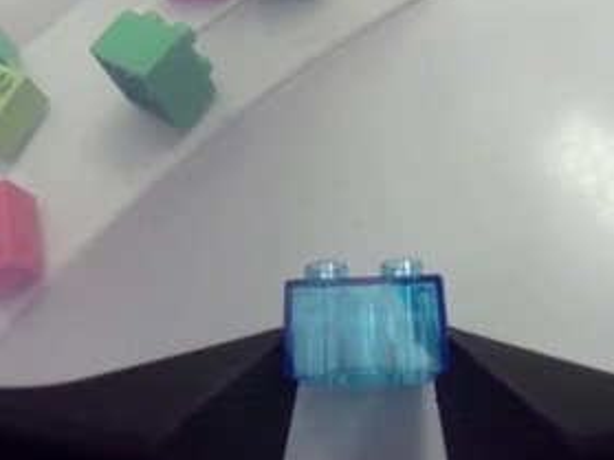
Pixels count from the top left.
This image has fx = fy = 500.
[INFO] deeper of the lime green brick @ [1, 113] and the translucent blue duplo brick @ [364, 329]: the lime green brick
[INFO] length estimate for the translucent blue duplo brick @ [364, 329]: 3.2 centimeters
[INFO] the translucent blue duplo brick @ [364, 329] grasp width: 2.1 centimeters
[INFO] the teal green brick @ [144, 47] camera depth: 13.4 centimeters
